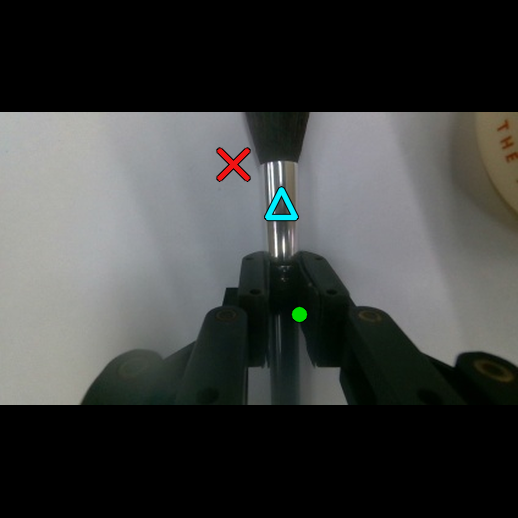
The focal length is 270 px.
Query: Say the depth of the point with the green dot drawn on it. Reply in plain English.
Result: 0.09 m, roughly.
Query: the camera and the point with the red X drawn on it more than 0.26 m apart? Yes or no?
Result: No
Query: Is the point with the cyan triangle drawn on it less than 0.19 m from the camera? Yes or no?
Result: Yes
